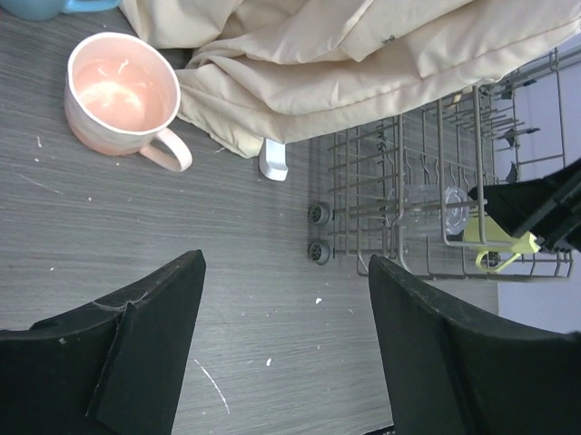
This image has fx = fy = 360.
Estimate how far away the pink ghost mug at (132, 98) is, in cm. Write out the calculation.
Actual span ≈ 10.5 cm
Edges: (119, 155), (146, 43)
Span in the image = sqrt((146 - 119)^2 + (155 - 43)^2) = 115 px
Distance = focal length * actual span / span in the image = 360 * 10.5 / 115 = 32.9 cm
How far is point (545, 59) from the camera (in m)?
0.798
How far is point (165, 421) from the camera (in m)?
0.106
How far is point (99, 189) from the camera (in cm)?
35.1
